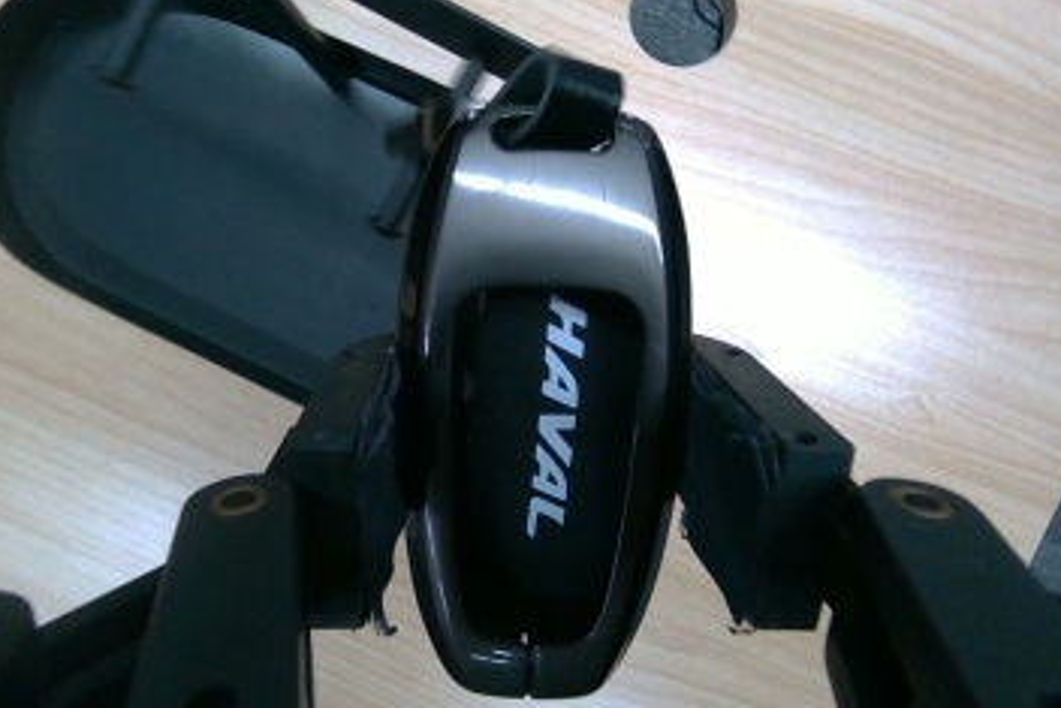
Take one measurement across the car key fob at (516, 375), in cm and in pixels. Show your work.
Real size ≈ 3.8 cm
Edge pixels: (405, 375), (682, 375)
Apparent size = 682 - 405 = 277 px
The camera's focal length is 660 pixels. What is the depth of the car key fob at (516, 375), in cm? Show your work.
Distance from the camera = focal length · real size / apparent size = 660 · 3.8 / 277 = 9.1 cm
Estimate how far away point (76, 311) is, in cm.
32.5
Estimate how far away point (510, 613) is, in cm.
9.8
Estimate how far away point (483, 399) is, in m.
0.092
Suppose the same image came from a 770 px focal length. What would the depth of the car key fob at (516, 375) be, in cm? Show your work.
Distance from the camera = focal length · real size / apparent size = 770 · 3.8 / 277 = 10.6 cm
